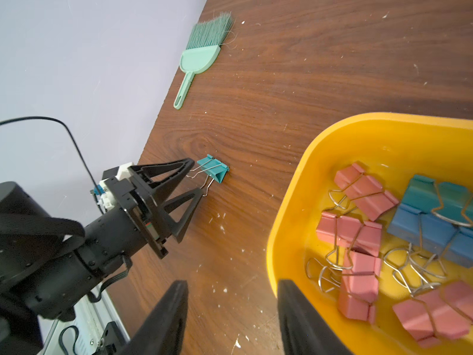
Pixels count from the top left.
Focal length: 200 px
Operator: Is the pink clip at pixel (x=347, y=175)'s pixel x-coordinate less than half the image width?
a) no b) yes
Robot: a) no
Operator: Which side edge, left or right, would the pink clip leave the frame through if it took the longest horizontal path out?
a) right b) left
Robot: b) left
